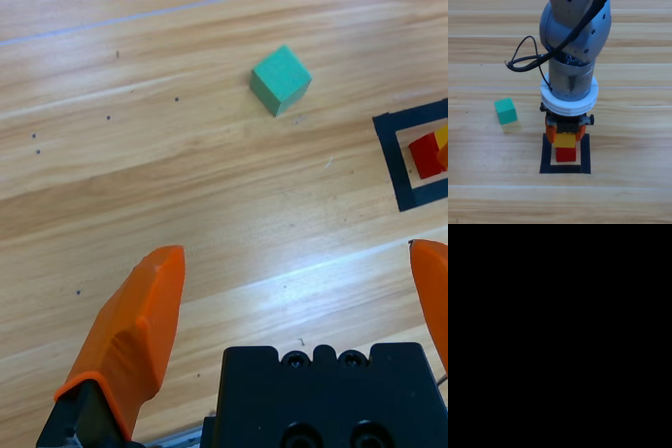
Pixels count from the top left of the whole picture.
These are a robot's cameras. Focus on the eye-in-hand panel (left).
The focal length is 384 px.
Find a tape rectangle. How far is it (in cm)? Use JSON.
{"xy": [397, 161], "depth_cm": 40.1}
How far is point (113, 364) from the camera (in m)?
0.087
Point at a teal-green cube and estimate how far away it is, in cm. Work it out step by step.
Pixel: (281, 80)
Opposite edges: (258, 97), (301, 63)
Size in the image = √((301 - 258)² + (97 - 63)²) = 55 px
Real size ≈ 5.3 cm
Depth = focal length · real size / size in the image = 384 · 5.3 / 55 = 37.0 cm
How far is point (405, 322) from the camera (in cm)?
39.4
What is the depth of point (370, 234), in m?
0.393
